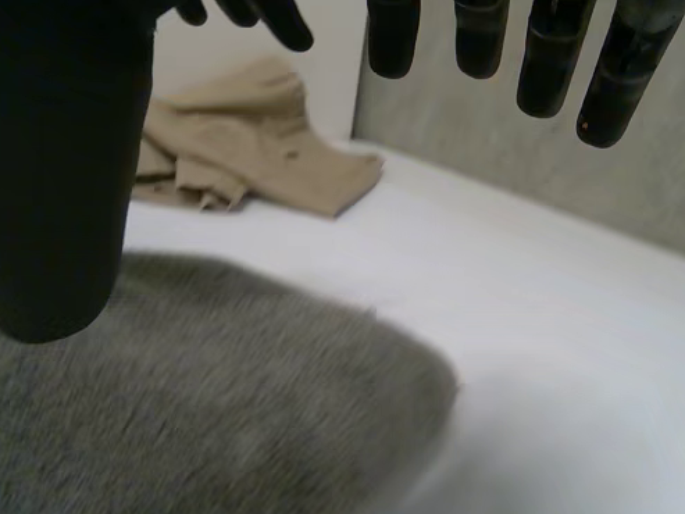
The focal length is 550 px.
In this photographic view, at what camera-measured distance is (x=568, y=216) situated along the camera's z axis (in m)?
0.693

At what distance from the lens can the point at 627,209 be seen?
2.098 ft

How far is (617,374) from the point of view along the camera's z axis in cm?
33.7

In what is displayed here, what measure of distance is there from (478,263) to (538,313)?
8.9 centimetres

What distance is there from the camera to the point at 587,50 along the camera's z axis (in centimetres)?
64.2

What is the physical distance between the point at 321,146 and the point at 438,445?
1.781ft

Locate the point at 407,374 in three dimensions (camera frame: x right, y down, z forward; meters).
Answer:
(0.029, 0.052, 0.242)

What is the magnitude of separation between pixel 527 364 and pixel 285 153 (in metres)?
0.428

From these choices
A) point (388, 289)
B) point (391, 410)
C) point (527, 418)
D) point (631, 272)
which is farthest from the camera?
point (631, 272)

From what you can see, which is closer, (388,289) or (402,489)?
(402,489)

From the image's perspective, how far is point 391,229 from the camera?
1.727 feet

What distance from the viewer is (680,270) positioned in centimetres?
55.3

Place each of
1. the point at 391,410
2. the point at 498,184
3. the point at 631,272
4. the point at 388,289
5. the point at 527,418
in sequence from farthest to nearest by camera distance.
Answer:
1. the point at 498,184
2. the point at 631,272
3. the point at 388,289
4. the point at 527,418
5. the point at 391,410

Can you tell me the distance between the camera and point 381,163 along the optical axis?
2.406ft

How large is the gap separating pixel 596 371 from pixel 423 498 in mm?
170

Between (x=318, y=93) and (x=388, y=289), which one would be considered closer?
(x=388, y=289)

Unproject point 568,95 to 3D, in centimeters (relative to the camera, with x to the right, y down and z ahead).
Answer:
(28.1, -20.1, 66.7)

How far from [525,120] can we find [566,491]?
0.576 metres

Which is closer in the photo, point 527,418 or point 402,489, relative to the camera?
point 402,489

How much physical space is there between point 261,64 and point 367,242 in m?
0.381

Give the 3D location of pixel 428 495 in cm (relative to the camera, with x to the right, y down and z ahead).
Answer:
(3.7, 10.2, 23.1)

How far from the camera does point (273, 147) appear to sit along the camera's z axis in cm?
67.1

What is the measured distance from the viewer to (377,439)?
21.8 cm
